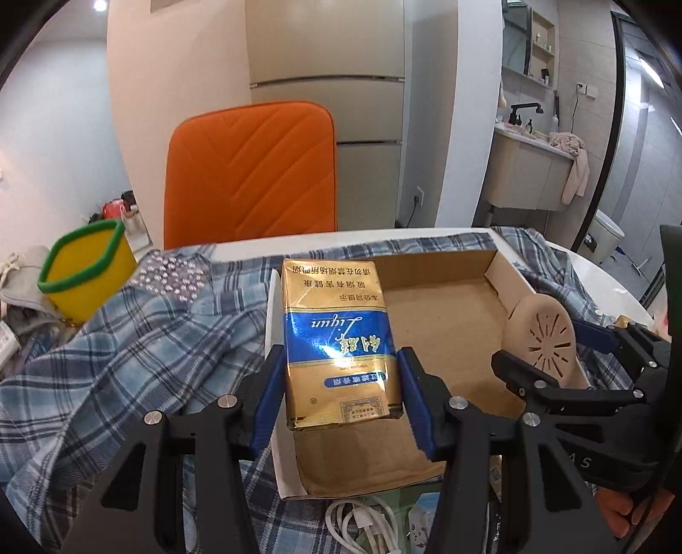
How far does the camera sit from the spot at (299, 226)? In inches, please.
14.6 in
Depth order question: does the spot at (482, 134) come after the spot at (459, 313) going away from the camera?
Yes
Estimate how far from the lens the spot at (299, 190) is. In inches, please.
13.7 in
